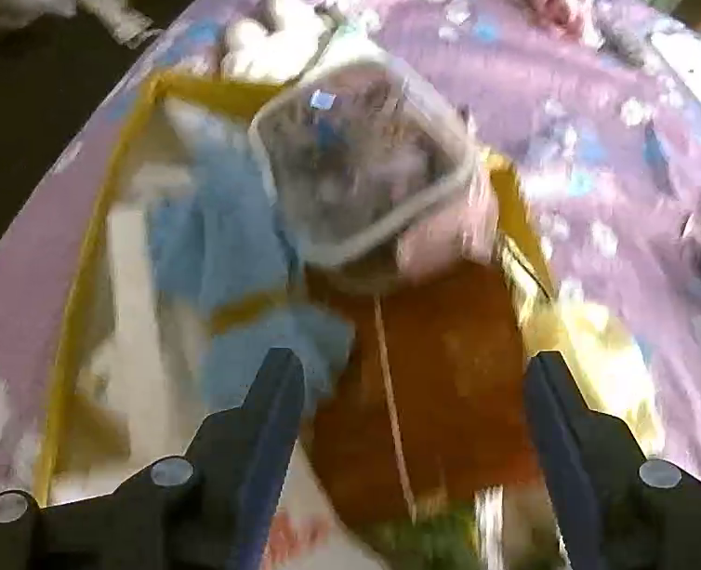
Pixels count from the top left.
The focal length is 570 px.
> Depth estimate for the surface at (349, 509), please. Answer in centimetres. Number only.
16.2
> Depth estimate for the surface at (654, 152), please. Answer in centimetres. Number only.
42.3
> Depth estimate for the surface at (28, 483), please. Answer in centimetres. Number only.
16.3
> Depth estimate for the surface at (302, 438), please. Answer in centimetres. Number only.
17.1
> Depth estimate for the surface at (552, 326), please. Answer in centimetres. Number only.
21.5
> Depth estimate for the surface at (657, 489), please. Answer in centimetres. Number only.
7.1
